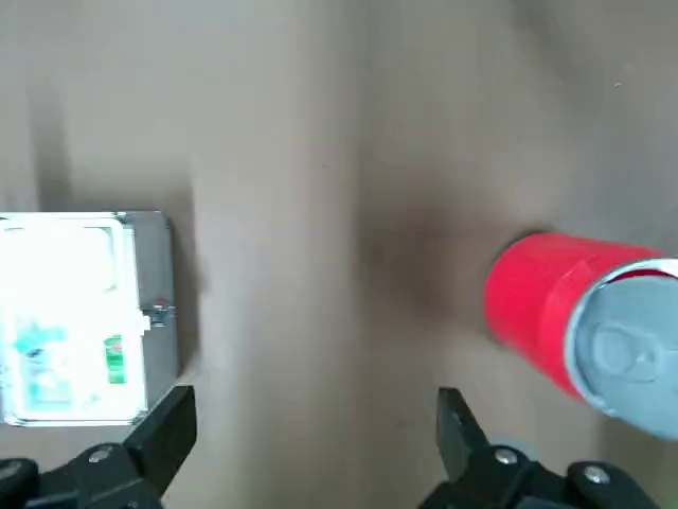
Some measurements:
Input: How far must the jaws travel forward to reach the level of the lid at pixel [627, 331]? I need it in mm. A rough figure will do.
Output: 229
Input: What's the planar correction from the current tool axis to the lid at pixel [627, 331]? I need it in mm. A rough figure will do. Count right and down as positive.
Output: [275, 45]
